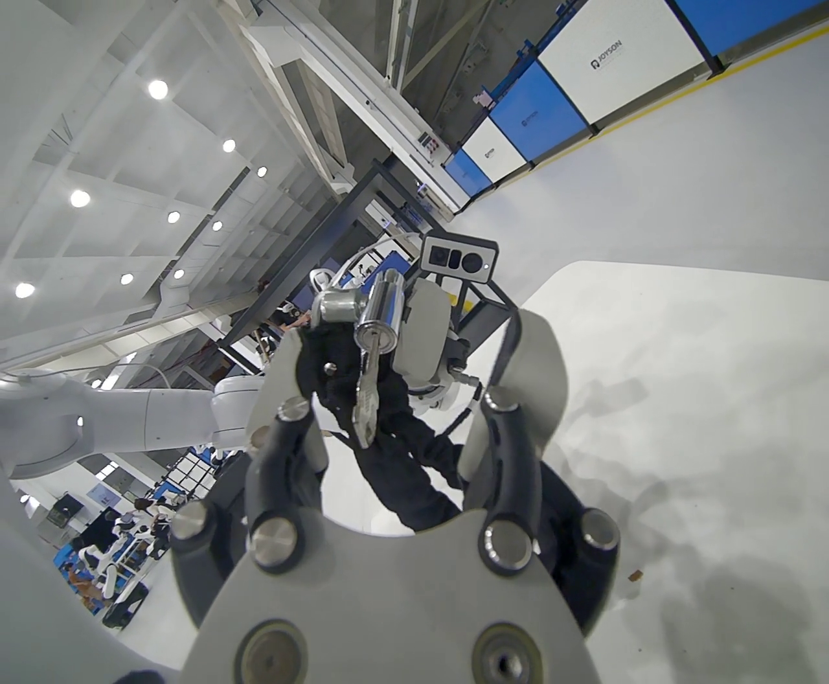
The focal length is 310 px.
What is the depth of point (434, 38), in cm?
521.7
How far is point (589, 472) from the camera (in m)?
0.303
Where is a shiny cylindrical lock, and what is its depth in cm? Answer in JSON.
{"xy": [381, 319], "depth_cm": 13.1}
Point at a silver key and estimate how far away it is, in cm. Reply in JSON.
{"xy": [366, 390], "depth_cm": 13.1}
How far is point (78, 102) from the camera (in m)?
2.642
